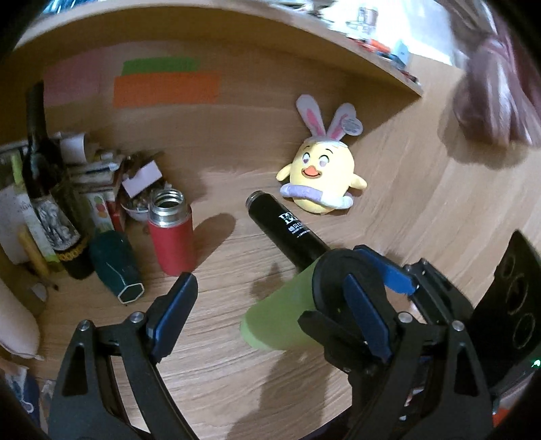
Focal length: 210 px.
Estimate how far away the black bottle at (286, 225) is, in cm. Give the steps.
Physical size ≈ 5.9 cm
Edge pixels: (270, 239), (296, 217)
Apparent size = √((296 - 270)² + (239 - 217)²) = 34 px
Depth = focal length · physical size / apparent size = 210 · 5.9 / 34 = 36.4 cm
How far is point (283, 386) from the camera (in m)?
0.19
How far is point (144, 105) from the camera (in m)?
0.28
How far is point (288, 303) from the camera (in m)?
0.14
